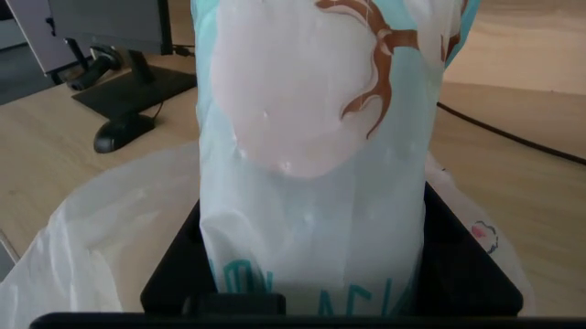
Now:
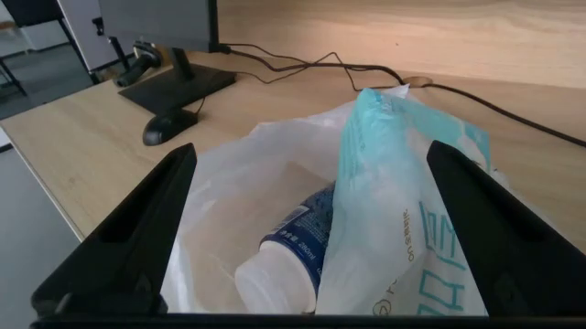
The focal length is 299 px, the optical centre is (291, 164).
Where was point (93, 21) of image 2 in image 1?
[47, 21]
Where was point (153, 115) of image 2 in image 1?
[107, 121]
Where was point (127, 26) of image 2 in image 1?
[79, 27]
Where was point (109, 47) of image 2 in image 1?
[67, 49]
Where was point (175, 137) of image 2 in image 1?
[129, 144]
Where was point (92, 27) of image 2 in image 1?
[47, 28]
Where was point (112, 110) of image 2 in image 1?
[64, 115]
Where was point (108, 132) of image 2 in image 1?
[57, 139]
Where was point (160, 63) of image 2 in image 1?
[120, 65]
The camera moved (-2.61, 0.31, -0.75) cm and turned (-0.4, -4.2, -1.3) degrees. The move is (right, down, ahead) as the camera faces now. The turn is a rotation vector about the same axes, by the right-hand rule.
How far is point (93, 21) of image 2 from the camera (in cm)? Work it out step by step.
In image 1: (47, 21)
Lens distortion: small
With the camera's turn undone = (47, 21) rotated by (0.4, 4.2, 1.3) degrees = (84, 21)
Parallax in x = 84 − 93 = -9 px, too small to triangulate
Depth by eye ≈ 100.9 cm
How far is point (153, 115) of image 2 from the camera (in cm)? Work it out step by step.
In image 1: (107, 121)
Lens distortion: small
With the camera's turn undone = (107, 121) rotated by (0.4, 4.2, 1.3) degrees = (137, 117)
Parallax in x = 137 − 153 = -16 px
Pixels from centre = 137 − 291 = -154 px
Depth = (focal length × move right − pixels from centre × move ahead) ÷ parallax = (299 × (-2.61) − (-154) × (-0.75)) ÷ (-16) = (-780.39 − 115.5) ÷ (-16) = -895.89 ÷ (-16) = 56.0 cm
